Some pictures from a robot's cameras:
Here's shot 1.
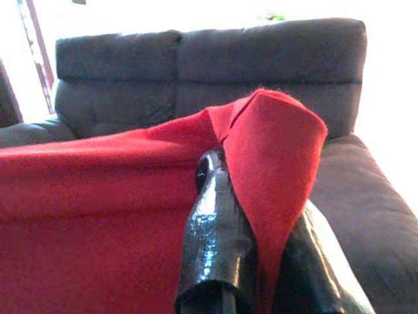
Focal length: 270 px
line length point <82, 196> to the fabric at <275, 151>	8 cm
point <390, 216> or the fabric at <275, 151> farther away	Point <390, 216>
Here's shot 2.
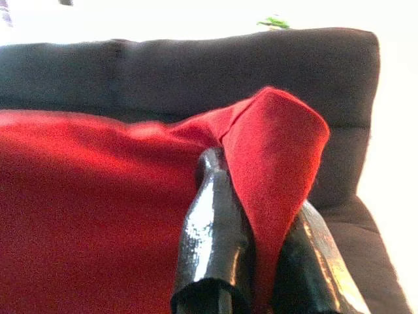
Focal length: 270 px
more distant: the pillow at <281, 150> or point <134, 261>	Point <134, 261>
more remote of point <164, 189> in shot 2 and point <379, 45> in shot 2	Point <379, 45> in shot 2
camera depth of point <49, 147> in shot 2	10 cm
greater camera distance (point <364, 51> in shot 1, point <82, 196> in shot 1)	Point <364, 51> in shot 1
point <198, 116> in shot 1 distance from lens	10 cm
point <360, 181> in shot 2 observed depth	52 cm
